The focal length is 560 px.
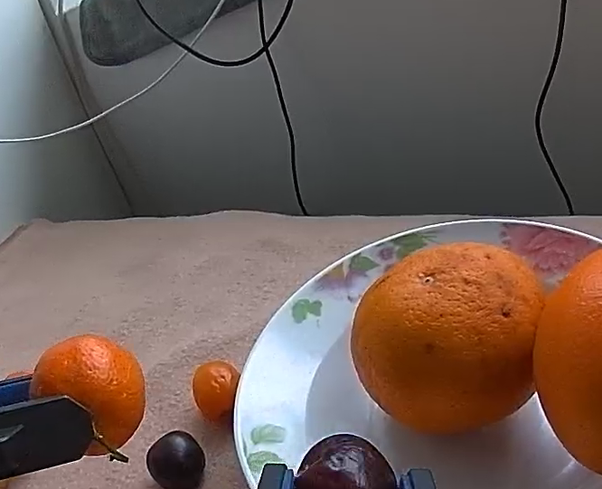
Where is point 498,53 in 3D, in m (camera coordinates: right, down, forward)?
(0.145, -0.150, 0.388)

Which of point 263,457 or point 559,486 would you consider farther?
point 263,457

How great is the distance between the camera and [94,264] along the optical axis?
0.415 m

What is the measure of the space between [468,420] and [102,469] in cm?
17.2

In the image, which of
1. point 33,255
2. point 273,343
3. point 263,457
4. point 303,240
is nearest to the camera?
point 263,457

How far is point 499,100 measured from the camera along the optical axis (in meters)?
0.407

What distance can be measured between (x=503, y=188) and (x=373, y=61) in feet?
0.493

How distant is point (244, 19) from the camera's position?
46.1cm

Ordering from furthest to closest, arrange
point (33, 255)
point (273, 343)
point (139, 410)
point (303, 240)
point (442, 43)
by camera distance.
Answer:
1. point (33, 255)
2. point (442, 43)
3. point (303, 240)
4. point (273, 343)
5. point (139, 410)

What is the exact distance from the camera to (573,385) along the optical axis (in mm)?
131

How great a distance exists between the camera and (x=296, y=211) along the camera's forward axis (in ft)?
1.825

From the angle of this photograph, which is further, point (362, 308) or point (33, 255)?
point (33, 255)

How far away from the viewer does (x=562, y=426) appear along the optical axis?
0.136 meters

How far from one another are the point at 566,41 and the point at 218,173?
362mm

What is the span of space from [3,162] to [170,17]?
22.6 centimetres

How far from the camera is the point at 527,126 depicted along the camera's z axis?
0.407m

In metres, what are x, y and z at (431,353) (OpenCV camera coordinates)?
(0.041, 0.034, 0.168)

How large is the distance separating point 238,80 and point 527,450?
1.370 feet

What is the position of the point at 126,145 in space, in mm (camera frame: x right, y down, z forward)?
(-202, -119, 622)

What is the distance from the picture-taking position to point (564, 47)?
36.2cm

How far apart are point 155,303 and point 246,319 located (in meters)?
0.074

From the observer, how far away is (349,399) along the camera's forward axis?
0.219m

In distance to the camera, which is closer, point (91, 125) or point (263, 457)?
point (263, 457)
